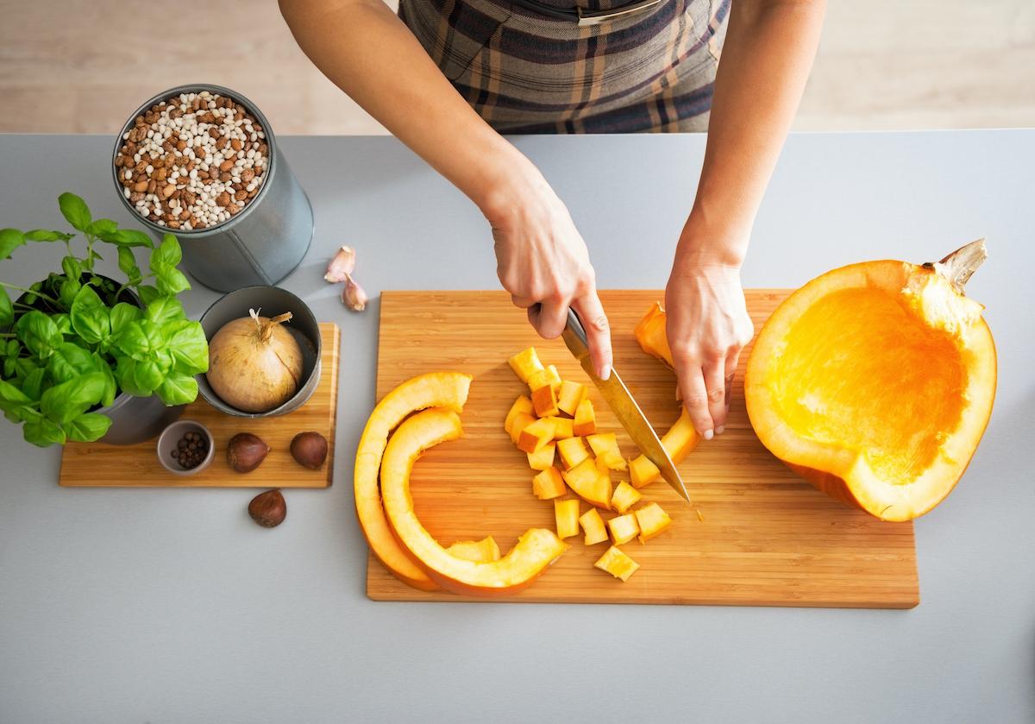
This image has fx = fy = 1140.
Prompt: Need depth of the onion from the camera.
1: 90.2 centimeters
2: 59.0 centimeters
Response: 1

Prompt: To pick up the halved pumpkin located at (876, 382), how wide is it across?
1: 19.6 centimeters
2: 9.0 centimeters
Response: 1

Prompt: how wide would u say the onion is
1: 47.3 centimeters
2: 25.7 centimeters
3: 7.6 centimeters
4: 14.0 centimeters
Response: 3

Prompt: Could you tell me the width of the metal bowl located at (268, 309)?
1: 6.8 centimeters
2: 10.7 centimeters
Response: 2

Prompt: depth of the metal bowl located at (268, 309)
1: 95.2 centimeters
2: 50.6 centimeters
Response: 1

